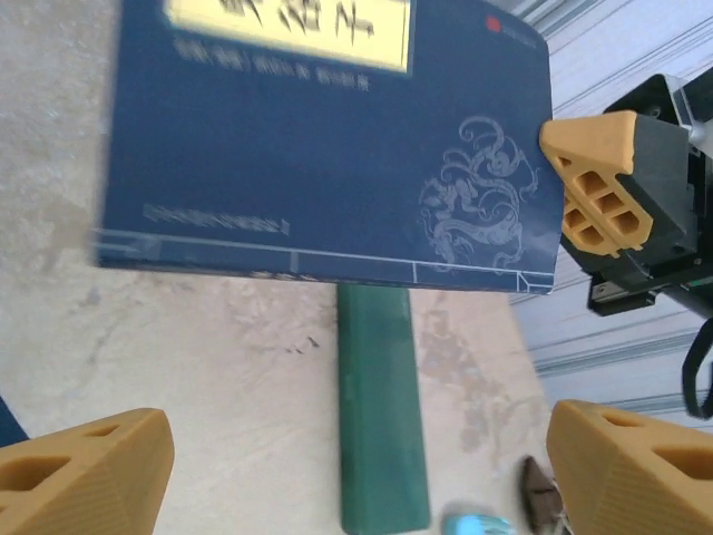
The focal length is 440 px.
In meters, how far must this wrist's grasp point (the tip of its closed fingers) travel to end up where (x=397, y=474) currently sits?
0.250

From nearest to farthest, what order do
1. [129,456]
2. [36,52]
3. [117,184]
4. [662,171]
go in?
[129,456]
[117,184]
[662,171]
[36,52]

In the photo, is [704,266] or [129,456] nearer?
[129,456]

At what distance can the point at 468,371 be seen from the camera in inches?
18.50

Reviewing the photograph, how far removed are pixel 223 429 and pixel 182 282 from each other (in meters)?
0.095

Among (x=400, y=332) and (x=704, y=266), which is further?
(x=400, y=332)

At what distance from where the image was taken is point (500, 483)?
438 mm

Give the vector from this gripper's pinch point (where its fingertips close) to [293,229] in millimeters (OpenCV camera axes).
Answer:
(-21, -47, 50)

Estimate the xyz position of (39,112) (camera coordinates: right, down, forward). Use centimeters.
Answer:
(-18.4, -9.1, 25.4)

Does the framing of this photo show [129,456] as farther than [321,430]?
No

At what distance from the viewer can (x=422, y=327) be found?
441mm

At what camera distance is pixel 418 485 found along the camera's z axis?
0.321m

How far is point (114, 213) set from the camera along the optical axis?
124mm

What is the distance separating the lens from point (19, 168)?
0.236 m

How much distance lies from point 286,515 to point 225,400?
8.2 cm

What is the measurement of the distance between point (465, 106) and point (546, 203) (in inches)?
2.11

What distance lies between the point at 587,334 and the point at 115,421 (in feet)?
2.089

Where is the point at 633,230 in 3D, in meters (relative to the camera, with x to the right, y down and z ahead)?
(0.116, -0.015, 0.180)

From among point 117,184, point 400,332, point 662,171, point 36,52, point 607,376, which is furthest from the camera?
point 607,376

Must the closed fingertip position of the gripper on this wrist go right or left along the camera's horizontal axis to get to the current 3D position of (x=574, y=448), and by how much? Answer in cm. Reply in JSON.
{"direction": "right", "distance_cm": 4.1}

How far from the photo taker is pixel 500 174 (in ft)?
0.574

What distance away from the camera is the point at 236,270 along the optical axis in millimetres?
137

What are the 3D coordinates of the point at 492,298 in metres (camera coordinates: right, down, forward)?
(0.183, 0.040, 0.571)

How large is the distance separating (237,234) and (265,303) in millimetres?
189

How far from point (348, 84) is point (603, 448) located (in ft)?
0.427

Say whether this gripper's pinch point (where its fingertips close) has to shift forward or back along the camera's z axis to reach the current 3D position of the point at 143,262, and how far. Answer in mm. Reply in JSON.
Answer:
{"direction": "forward", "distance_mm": 33}

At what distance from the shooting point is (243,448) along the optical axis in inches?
10.58
